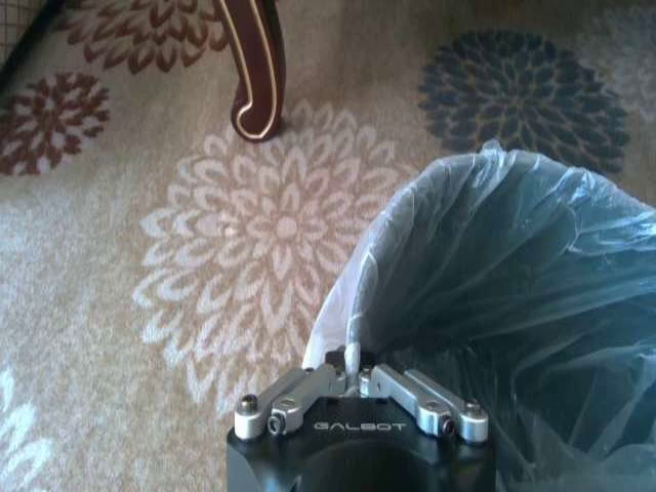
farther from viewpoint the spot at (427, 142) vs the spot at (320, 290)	The spot at (427, 142)
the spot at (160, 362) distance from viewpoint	44.7 cm
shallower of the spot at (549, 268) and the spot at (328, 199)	The spot at (549, 268)
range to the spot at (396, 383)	14.7 cm
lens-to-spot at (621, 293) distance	21.1 cm
